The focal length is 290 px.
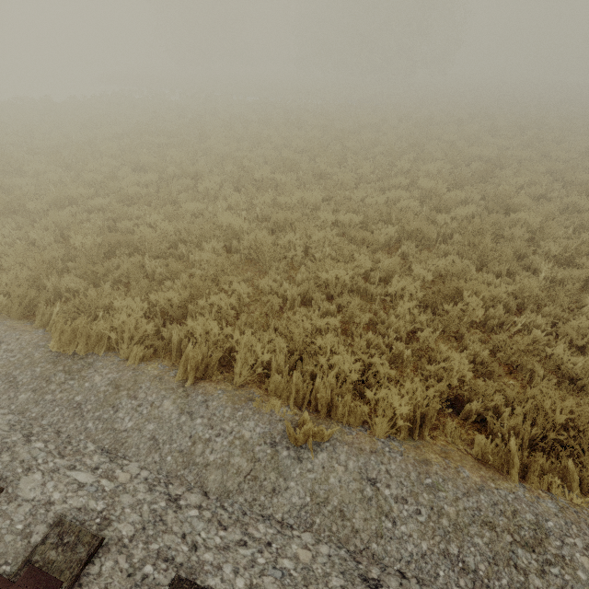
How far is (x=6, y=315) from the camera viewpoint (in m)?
4.79

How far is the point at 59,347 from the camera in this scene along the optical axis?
3830 millimetres

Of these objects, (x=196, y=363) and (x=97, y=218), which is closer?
(x=196, y=363)

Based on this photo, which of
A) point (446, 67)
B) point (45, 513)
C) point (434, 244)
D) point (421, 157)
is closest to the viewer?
point (45, 513)

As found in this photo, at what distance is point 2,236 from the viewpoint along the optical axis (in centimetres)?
677

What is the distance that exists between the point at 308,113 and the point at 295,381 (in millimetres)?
18972

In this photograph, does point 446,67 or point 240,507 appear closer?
point 240,507

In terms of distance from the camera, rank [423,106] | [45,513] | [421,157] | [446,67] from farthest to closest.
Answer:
[446,67] > [423,106] > [421,157] > [45,513]

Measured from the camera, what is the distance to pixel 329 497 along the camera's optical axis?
267 cm

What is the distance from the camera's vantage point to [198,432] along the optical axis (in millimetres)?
3105

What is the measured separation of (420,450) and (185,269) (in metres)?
4.96

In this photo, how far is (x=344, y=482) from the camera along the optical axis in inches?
109

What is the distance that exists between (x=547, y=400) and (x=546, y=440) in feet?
1.41

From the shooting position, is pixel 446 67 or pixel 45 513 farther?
pixel 446 67

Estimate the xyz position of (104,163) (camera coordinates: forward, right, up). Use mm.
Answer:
(10359, -6685, 4613)

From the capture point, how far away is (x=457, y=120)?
1744 centimetres

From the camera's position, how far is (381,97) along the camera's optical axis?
1078 inches

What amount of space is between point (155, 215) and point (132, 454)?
19.3 feet

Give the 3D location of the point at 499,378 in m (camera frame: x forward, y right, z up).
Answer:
(4.33, 3.01, -1.24)

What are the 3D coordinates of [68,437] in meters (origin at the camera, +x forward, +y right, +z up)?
(3.02, -2.32, -1.47)
